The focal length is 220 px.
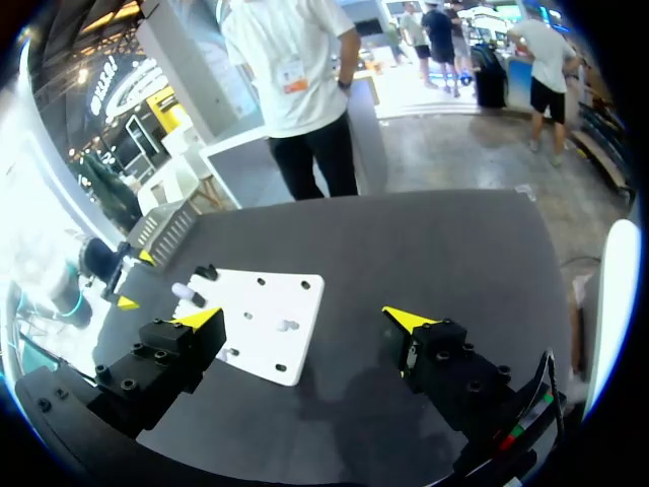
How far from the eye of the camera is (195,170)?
2.017 m

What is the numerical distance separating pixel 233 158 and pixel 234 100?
1756 mm

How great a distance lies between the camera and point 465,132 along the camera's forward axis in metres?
1.533

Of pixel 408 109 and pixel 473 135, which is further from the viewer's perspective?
pixel 408 109

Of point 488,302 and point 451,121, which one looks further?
point 451,121

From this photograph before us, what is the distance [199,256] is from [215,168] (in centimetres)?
124.0

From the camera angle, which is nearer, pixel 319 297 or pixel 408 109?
pixel 319 297

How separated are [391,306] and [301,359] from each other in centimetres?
12.8

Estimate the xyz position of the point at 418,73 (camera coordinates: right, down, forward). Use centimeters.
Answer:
(144.2, -222.2, 201.2)

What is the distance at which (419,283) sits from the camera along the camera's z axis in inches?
9.60

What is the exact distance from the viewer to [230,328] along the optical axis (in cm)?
29.8

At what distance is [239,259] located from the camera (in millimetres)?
405

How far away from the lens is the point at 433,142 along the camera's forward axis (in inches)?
63.19

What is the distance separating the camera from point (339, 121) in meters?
0.762

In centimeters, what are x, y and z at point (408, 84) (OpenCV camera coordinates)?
(135.1, -214.4, 223.4)

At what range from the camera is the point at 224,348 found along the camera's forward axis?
0.276 m

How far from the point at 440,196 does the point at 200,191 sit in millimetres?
2160

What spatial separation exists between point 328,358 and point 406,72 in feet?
10.803

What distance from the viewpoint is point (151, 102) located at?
3.481m

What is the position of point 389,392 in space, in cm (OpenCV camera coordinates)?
(8.3, 16.6, 17.4)

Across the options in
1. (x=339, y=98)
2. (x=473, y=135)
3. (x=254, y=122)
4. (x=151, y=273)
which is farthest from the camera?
(x=473, y=135)

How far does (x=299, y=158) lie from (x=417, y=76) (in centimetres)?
264.8

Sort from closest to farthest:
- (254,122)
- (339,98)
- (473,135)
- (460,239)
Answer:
(460,239) < (339,98) < (254,122) < (473,135)
